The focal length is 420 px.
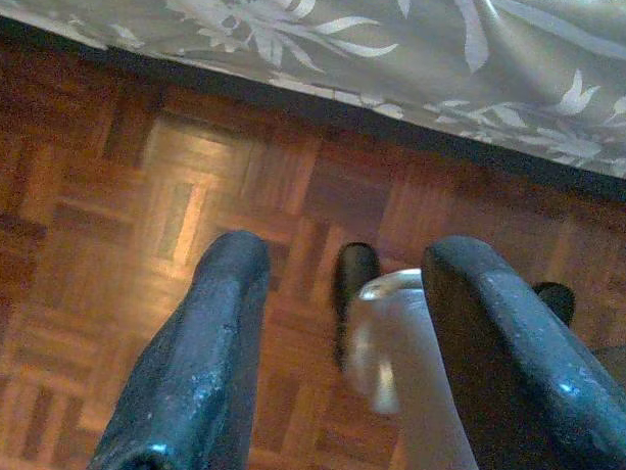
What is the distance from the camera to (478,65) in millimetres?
318

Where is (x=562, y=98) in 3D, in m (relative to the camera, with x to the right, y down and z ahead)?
(0.205, -0.112, 0.331)

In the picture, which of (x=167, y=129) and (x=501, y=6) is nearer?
(x=501, y=6)

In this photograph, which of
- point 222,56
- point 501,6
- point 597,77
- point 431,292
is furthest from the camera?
point 222,56

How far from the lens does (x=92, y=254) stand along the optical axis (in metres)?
0.68

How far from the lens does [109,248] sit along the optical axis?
675 millimetres

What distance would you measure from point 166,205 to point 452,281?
0.65m

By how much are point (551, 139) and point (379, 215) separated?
0.924 ft

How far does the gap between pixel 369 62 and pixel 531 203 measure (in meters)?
0.42

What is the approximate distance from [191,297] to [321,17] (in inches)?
11.71

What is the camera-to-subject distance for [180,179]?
0.67 metres

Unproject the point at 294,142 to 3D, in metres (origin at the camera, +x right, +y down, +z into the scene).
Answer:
(-0.031, -0.148, 0.654)

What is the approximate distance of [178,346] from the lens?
6.0 cm

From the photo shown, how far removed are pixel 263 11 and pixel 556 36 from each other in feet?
0.70

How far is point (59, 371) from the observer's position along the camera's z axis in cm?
69.2

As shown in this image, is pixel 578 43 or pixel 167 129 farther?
pixel 167 129

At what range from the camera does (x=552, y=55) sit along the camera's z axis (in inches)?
11.37

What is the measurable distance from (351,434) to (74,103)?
2.338ft

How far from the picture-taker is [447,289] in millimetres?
89

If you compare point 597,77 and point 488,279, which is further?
point 597,77

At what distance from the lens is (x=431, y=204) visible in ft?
2.12

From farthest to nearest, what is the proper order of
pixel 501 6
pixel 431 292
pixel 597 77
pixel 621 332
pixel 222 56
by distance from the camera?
pixel 621 332
pixel 222 56
pixel 597 77
pixel 501 6
pixel 431 292

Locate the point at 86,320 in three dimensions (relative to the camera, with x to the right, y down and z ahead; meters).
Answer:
(-0.380, 0.143, 0.683)
